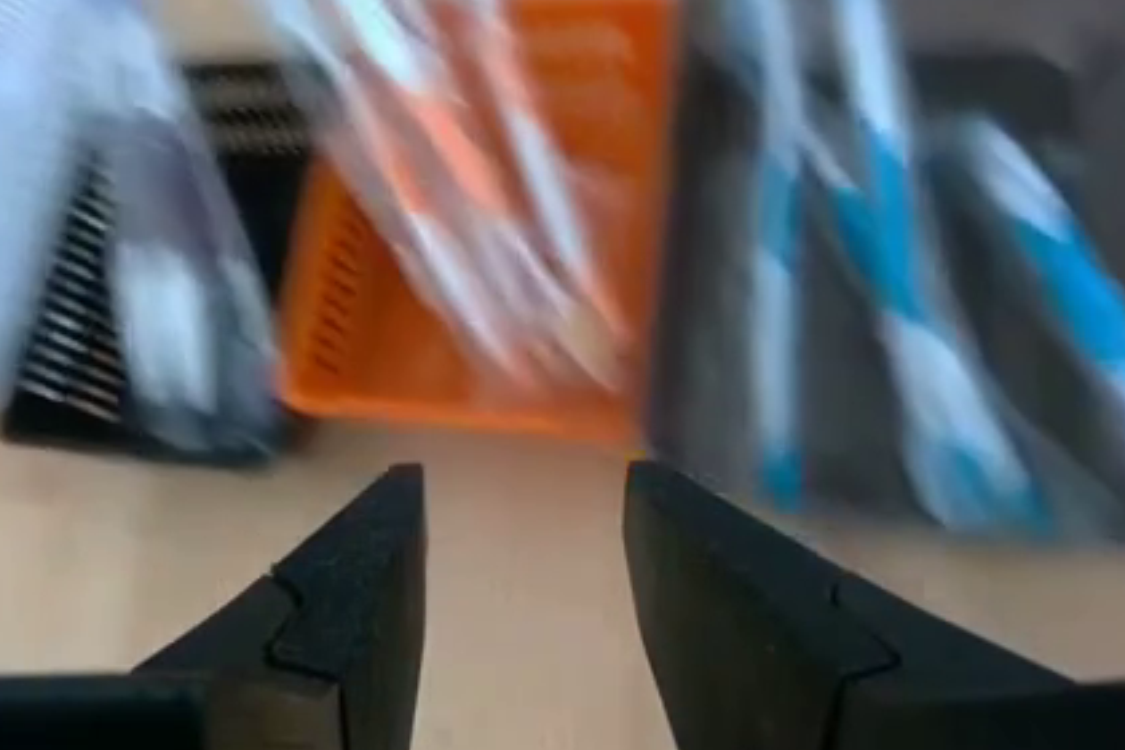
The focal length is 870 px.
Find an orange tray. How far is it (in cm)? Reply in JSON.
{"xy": [373, 362], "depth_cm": 31.6}
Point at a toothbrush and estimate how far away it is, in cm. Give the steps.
Position in the image: (962, 464)
Edges: (835, 45), (987, 525)
Size in the image = sqrt((987 - 835)^2 + (525 - 45)^2) = 503 px
Real size ≈ 15.2 cm
Depth = focal length * real size / size in the image = 870 * 15.2 / 503 = 26.3 cm
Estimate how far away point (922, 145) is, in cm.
29.2
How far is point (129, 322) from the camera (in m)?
0.327
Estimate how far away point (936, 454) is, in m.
0.250
